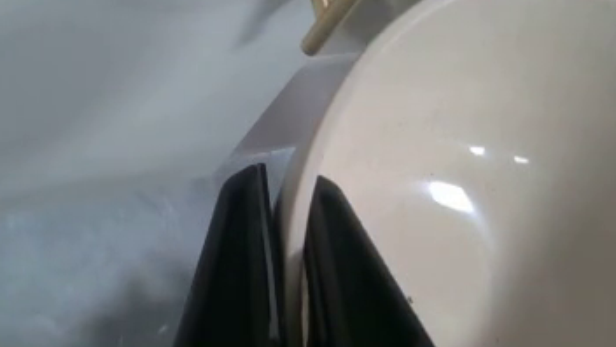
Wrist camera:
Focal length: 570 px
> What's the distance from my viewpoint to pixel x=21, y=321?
Approx. 730 mm
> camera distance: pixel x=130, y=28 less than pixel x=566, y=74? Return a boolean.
False
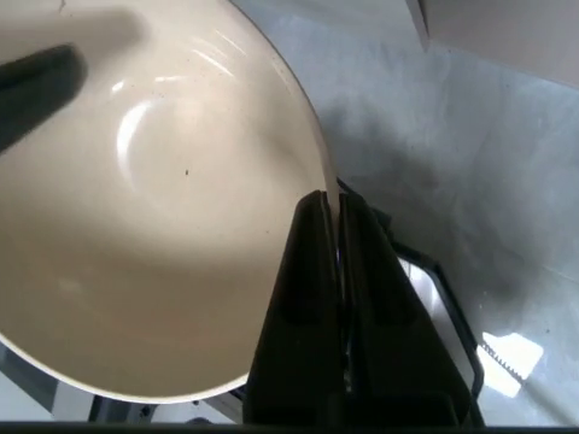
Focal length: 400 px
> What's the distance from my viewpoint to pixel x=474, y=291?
Approx. 682 mm
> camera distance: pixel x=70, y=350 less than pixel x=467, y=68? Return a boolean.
True
